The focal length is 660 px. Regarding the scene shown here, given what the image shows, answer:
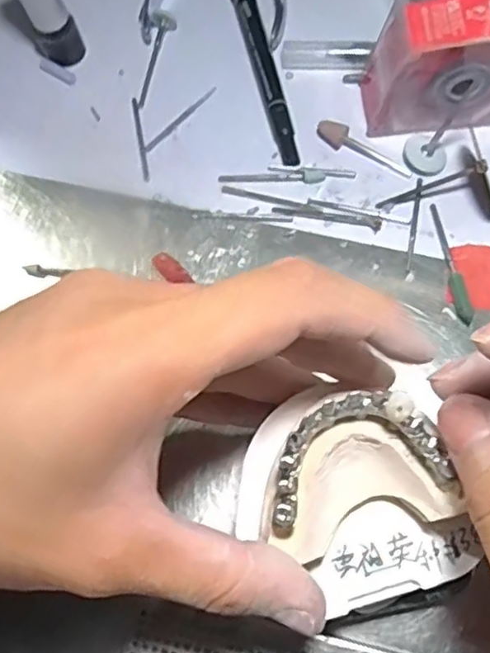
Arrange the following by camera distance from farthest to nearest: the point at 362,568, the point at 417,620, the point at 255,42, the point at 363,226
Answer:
the point at 255,42 → the point at 363,226 → the point at 417,620 → the point at 362,568

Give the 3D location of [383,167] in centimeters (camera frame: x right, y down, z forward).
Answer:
(6.0, -6.9, 28.8)

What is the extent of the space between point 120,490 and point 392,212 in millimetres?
175

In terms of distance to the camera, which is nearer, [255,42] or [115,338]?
[115,338]

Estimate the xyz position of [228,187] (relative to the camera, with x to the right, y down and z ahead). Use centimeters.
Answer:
(-0.7, -6.0, 29.2)

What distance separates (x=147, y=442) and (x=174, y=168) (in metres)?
0.169

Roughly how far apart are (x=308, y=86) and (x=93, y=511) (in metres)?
0.222

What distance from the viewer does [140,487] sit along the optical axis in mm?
164

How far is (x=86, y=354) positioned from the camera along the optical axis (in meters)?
0.153

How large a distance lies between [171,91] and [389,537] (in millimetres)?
221

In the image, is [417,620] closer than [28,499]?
No

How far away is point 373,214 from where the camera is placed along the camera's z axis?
0.921ft

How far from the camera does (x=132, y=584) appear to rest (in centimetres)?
16.4

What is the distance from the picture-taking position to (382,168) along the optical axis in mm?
288

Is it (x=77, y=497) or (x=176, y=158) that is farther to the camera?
(x=176, y=158)

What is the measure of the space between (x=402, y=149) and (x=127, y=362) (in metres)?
0.188

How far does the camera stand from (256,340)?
15.8cm

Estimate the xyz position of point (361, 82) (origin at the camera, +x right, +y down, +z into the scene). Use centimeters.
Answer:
(5.3, -11.0, 30.0)

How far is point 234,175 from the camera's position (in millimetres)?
293

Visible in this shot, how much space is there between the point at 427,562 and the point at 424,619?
38 mm

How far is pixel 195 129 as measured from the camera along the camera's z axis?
1.002 ft

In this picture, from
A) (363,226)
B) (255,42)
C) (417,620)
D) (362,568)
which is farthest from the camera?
(255,42)

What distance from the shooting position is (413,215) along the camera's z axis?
27.8 cm
